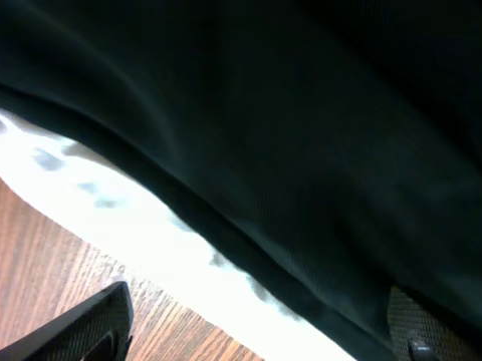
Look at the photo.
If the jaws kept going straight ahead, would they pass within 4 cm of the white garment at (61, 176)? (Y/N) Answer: N
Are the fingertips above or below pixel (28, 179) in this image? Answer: below
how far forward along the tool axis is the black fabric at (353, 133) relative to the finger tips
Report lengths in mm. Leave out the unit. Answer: 24
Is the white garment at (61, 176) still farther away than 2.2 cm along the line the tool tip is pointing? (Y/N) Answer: Y
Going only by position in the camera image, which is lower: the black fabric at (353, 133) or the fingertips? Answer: the fingertips
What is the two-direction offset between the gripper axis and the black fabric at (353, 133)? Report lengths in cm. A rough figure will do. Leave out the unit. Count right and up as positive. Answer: 3, 4
